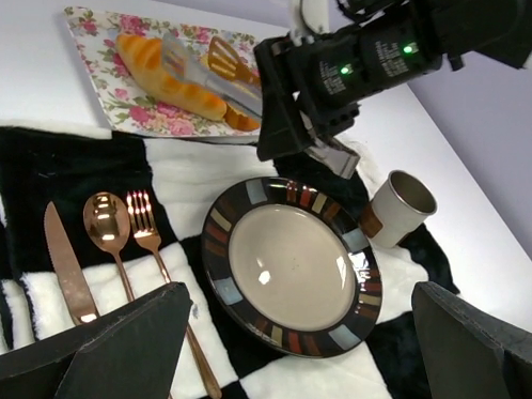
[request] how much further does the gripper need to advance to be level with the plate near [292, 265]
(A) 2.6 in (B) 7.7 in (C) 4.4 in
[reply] B
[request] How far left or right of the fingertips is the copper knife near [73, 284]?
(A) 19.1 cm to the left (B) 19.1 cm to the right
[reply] A
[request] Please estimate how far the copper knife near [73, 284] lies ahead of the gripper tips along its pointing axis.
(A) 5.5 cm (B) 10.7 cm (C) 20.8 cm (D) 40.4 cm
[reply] B
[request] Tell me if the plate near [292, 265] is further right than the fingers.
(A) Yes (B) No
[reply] B
